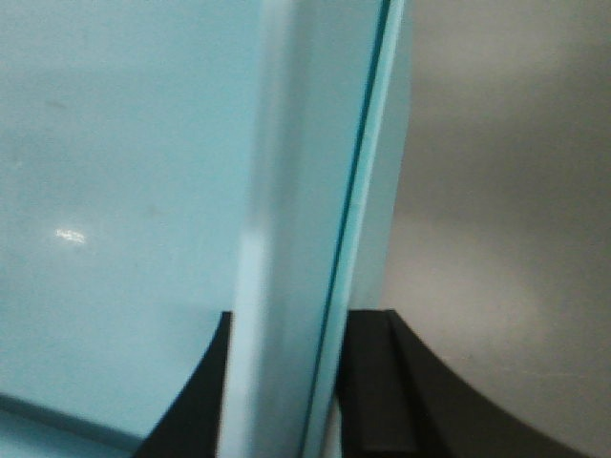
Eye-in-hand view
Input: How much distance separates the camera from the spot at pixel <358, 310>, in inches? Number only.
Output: 4.3
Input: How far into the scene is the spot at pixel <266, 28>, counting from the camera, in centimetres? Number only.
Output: 6.0
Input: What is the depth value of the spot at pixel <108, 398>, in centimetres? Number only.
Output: 16.8
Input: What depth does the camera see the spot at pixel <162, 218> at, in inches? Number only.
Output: 6.3
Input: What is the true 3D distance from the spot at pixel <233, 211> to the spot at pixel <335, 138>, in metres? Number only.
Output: 0.074
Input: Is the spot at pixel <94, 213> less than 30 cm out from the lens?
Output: yes
